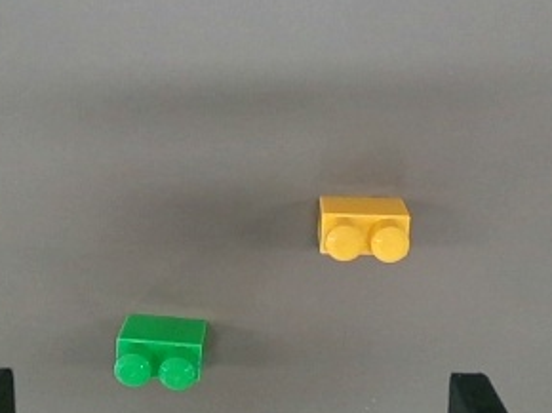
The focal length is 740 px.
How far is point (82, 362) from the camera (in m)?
0.586
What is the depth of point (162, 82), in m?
0.534
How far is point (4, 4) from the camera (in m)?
0.520
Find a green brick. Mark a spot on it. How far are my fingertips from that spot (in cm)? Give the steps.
Where the fingertips would meet: pixel (235, 390), depth ≈ 16.4 cm
Green brick: pixel (164, 351), depth ≈ 54.1 cm
Ahead = object depth − fingertip depth = 54.1 − 16.4 = 37.7 cm
Right of the fingertips ≈ -7.6 cm
Down from the fingertips ≈ 11.4 cm
Distance = √(ahead² + right² + down²) = √(37.7² + (-7.6)² + 11.4²) = 40.1 cm
